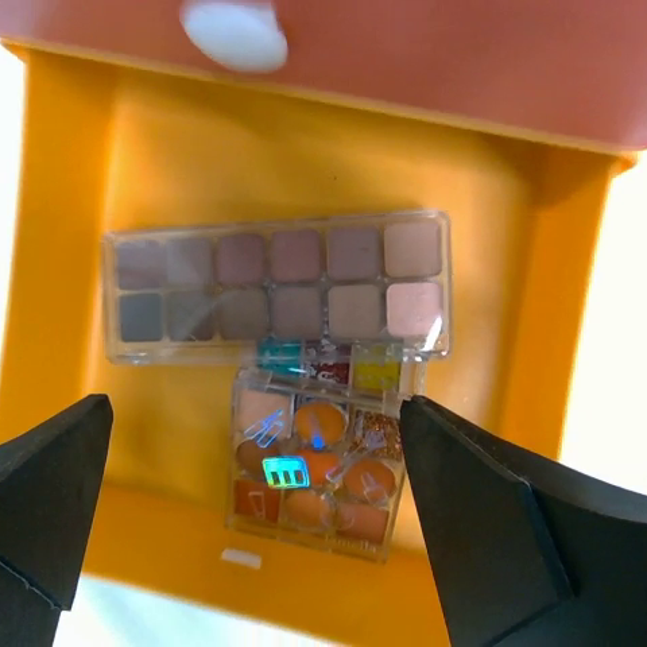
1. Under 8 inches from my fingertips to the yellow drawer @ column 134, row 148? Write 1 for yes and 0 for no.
1
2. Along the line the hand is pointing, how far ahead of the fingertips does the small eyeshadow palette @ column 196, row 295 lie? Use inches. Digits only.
2.3
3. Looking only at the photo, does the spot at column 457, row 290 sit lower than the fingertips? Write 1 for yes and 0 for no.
0
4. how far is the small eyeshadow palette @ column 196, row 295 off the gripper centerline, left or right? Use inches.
left 0.9
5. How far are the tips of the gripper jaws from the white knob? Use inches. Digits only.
3.6
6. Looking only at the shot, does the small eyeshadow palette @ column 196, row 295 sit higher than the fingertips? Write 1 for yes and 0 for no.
1
